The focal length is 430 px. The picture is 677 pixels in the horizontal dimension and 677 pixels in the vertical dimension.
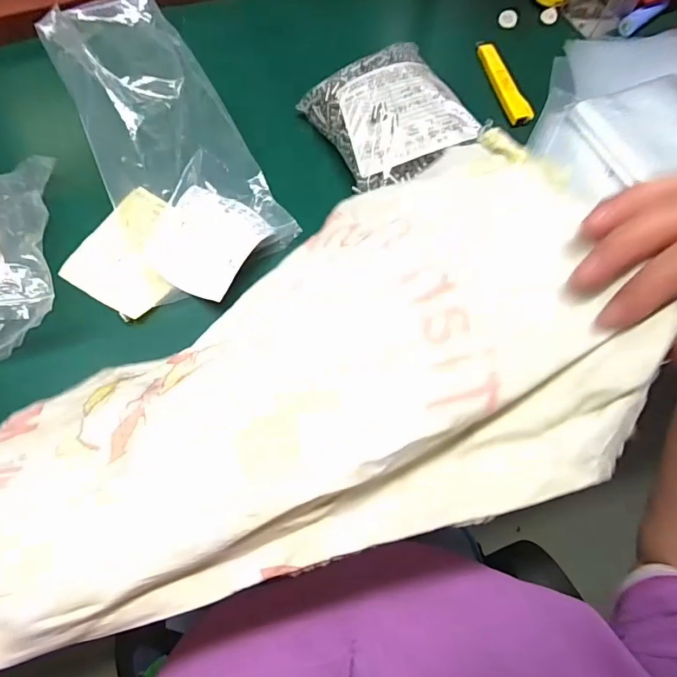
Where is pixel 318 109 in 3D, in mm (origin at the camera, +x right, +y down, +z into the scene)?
(-23, -224, 466)

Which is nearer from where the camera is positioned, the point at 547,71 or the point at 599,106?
the point at 599,106

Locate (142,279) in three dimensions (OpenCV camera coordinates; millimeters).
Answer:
(-183, -51, 394)

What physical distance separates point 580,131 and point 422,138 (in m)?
0.178

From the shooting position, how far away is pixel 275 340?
256 mm

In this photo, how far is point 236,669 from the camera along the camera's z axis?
0.225 m

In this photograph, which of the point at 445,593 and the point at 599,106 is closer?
the point at 445,593

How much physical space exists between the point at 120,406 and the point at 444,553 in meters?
0.266

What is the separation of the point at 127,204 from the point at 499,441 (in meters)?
0.395

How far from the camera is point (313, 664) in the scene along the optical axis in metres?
0.219

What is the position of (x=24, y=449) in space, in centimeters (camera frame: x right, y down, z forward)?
(-21.3, 7.6, 26.7)

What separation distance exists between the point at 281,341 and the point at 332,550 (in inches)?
4.83

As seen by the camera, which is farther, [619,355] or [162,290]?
[162,290]

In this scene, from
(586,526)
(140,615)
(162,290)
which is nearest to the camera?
(140,615)

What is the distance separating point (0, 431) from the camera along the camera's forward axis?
0.950ft

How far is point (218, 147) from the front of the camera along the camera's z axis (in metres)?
0.419

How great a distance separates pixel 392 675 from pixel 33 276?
377 mm

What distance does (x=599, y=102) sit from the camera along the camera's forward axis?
484 millimetres

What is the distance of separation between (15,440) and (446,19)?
626 mm

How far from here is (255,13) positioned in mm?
523

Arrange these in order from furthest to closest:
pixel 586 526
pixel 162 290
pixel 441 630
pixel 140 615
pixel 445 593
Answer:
pixel 586 526, pixel 162 290, pixel 445 593, pixel 441 630, pixel 140 615

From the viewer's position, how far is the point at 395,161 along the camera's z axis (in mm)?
430

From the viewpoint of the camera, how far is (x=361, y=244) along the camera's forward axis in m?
0.294
